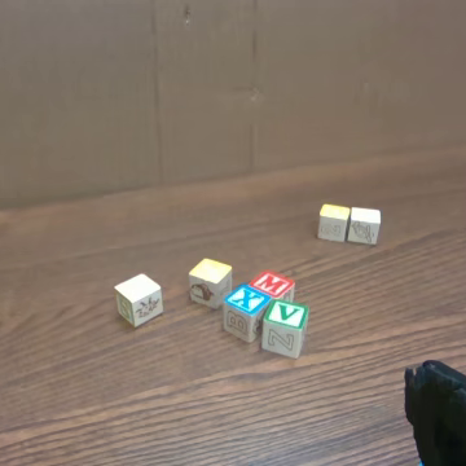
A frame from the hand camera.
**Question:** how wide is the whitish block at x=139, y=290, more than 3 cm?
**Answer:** yep

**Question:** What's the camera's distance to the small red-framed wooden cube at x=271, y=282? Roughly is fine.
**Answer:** Estimated at 14 in.

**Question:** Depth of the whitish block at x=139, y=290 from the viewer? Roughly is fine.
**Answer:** The whitish block at x=139, y=290 sits about 14 in away.

